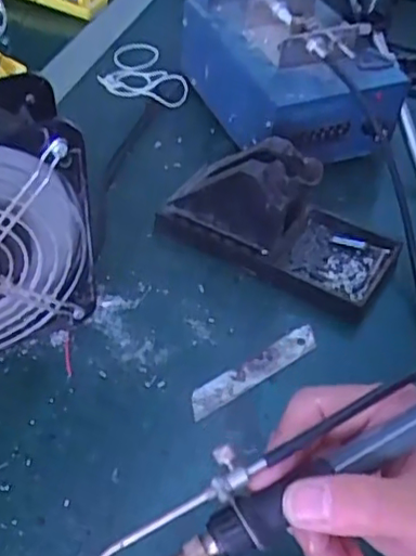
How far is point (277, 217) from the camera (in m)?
0.41
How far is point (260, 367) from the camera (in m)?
0.40
